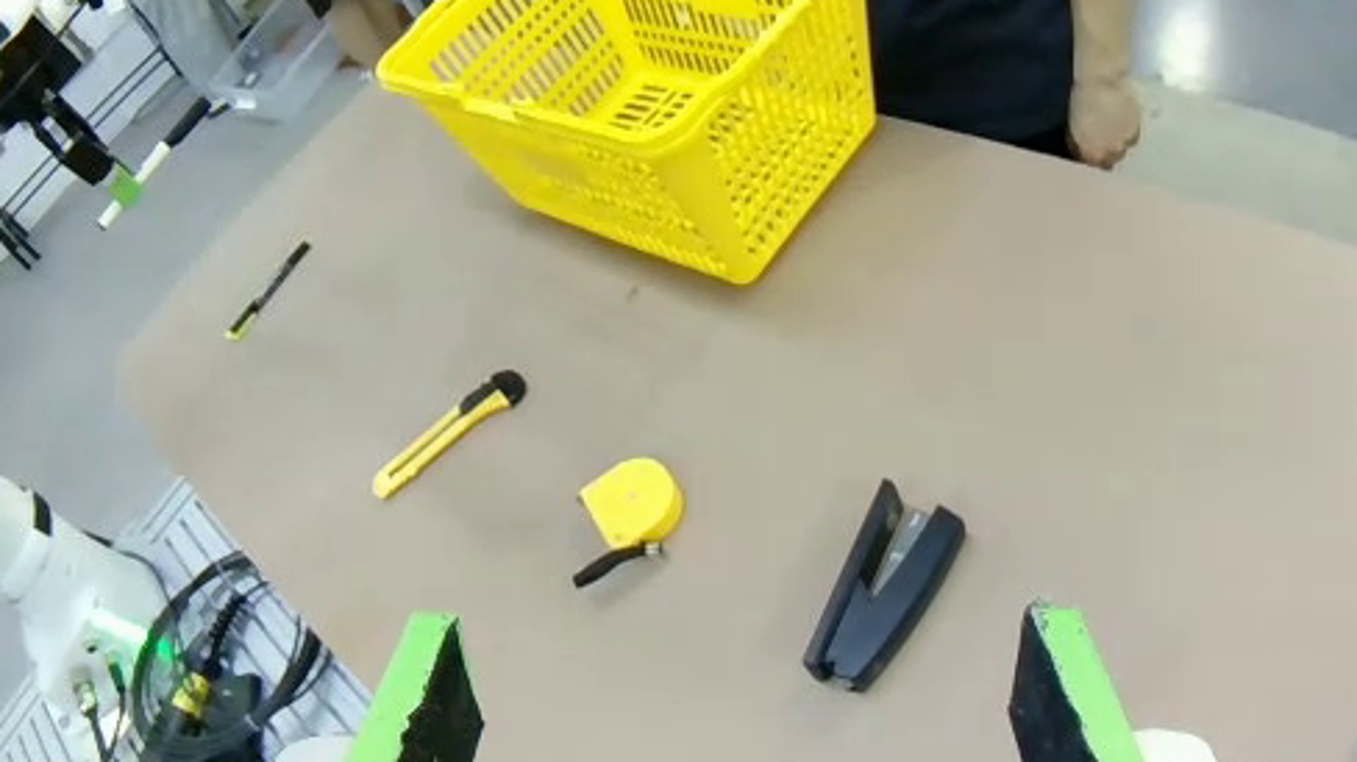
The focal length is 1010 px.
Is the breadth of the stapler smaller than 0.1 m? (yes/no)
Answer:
yes
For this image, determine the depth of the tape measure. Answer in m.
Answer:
0.638 m
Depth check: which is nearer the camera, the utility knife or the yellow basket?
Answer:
the utility knife
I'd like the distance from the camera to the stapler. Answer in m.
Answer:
0.536 m
